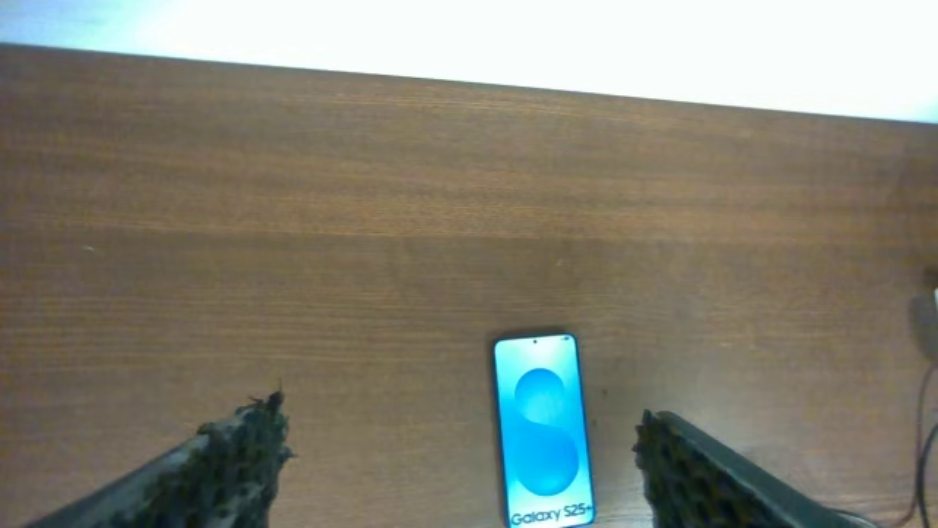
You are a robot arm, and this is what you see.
What forward advance puts the fingertips level with the phone at (538, 387)? Answer: 24.5 centimeters.
Left/right offset of the phone at (538, 387) with respect to the end effector? Answer: 5.8 centimeters right.
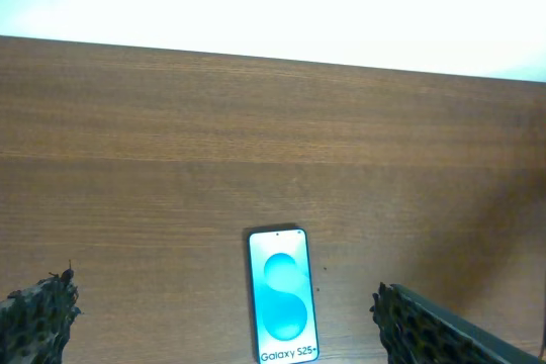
What forward advance puts the fingertips level with the phone at (278, 252)? Answer: 25.4 centimeters.
Left/right offset of the phone at (278, 252) with respect to the end effector? Answer: 5.8 centimeters right.
